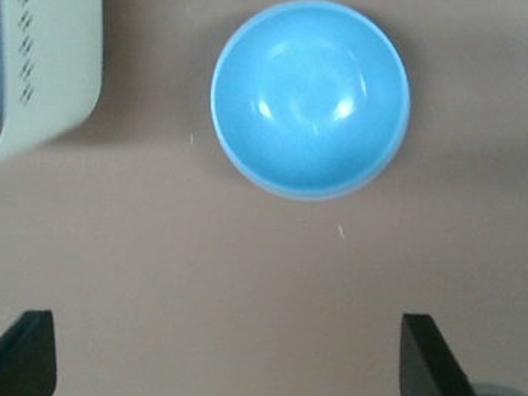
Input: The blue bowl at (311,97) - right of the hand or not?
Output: Yes
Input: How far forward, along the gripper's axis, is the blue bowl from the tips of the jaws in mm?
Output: Around 277 millimeters to go.
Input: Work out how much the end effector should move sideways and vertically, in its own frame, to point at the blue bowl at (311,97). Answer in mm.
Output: Move 45 millimeters right and 59 millimeters up.
